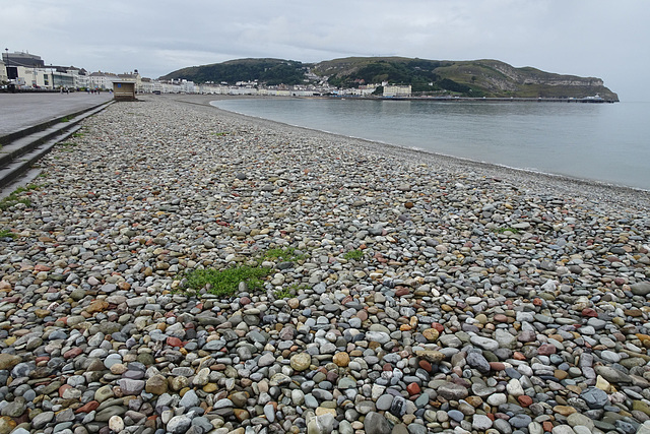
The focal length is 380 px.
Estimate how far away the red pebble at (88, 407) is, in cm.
271.9
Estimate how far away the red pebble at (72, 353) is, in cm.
322.7
